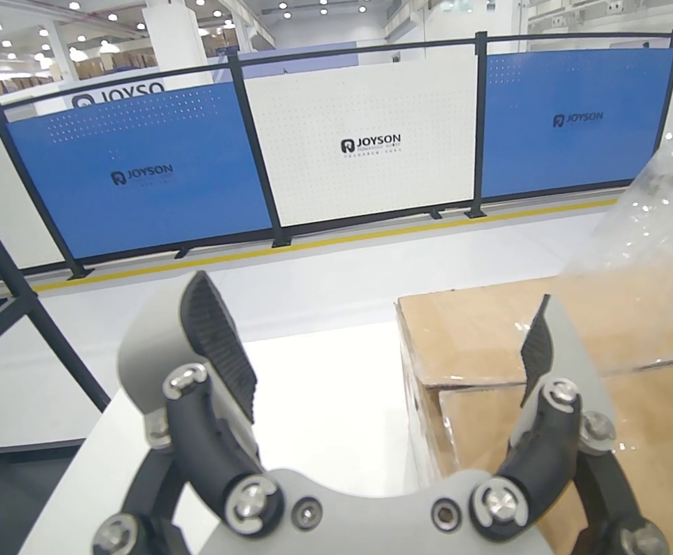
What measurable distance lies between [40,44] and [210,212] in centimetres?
451.2

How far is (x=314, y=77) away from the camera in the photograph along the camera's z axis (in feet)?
6.464

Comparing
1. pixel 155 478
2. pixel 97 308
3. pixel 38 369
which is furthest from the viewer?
pixel 97 308

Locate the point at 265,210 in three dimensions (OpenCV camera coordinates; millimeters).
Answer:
(-484, -465, 2355)

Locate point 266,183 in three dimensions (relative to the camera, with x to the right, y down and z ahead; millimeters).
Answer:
(-461, -626, 2262)

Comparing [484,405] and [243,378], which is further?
[484,405]

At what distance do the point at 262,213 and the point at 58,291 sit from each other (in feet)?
4.699

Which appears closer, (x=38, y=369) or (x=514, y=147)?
(x=38, y=369)

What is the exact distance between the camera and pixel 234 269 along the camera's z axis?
222.4 centimetres

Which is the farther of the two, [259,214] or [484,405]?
[259,214]

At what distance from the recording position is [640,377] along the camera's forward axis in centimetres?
13.2

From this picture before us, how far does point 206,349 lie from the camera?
91 mm

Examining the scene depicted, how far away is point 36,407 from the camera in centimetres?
133.2

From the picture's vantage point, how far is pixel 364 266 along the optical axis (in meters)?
1.992

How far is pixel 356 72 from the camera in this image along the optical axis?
1.958 meters

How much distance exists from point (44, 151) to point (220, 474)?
2772 millimetres

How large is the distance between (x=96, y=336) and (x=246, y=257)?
3.167 feet

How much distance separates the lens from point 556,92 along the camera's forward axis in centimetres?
196.2

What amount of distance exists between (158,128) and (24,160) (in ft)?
2.781

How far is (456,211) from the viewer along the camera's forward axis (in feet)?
8.202

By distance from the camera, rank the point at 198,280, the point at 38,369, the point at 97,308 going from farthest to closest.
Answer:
the point at 97,308 > the point at 38,369 > the point at 198,280

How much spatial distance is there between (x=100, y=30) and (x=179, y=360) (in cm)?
641.6

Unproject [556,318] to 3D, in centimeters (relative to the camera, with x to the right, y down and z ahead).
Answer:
(7.1, 1.3, 9.8)
